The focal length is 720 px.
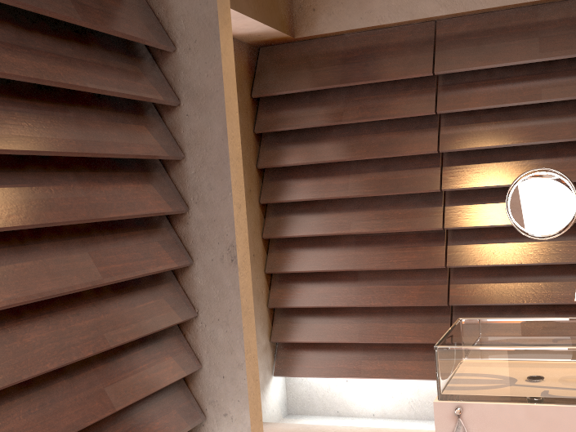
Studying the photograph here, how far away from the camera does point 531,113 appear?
135 inches

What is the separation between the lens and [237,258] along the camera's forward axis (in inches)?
100

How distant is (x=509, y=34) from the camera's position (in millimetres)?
3443

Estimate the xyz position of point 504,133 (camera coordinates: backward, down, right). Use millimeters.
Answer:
(-3426, -393, 1033)

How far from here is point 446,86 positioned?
3.56 meters

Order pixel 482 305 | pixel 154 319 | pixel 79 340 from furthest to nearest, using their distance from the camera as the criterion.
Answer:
pixel 482 305 → pixel 154 319 → pixel 79 340

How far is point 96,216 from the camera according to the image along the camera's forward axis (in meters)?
2.12

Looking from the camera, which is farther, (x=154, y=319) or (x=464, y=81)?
(x=464, y=81)

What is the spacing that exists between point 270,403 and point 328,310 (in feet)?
1.94

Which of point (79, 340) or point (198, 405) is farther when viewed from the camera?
point (198, 405)

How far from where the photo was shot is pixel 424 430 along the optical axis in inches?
135

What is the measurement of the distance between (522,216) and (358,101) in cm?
198

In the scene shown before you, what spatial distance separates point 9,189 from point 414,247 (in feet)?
7.34

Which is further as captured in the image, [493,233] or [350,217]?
[350,217]

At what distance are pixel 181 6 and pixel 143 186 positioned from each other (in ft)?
2.16

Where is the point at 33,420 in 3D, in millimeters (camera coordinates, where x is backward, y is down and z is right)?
(-1885, 529, -654)

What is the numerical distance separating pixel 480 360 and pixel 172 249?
1.29 meters

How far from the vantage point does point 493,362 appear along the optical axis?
61.6 inches

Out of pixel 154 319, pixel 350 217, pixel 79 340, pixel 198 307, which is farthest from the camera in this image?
pixel 350 217

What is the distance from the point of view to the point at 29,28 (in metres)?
2.04

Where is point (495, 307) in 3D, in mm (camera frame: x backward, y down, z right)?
(-3543, 453, 1027)

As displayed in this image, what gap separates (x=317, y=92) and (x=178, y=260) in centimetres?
164

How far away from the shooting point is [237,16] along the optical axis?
3324 mm
